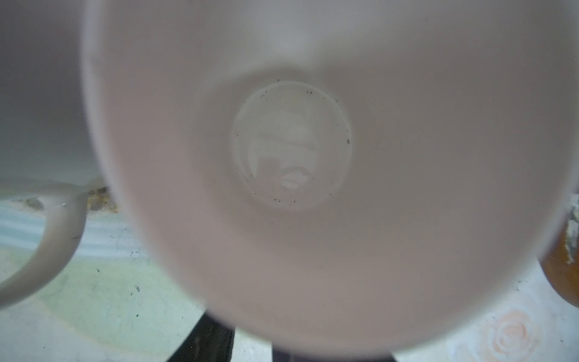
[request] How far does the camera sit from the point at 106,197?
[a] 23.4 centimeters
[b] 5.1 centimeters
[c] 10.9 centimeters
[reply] c
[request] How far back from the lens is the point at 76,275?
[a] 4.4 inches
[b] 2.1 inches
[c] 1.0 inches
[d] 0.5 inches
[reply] a
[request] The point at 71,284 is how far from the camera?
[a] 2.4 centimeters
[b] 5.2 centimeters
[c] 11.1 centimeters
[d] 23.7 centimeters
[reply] c
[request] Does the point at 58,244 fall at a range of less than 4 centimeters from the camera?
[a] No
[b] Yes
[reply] a
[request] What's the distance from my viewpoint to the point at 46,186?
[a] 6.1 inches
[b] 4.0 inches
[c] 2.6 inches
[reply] c
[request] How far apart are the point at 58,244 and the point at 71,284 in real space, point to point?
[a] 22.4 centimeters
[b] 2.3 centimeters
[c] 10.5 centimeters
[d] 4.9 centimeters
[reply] d
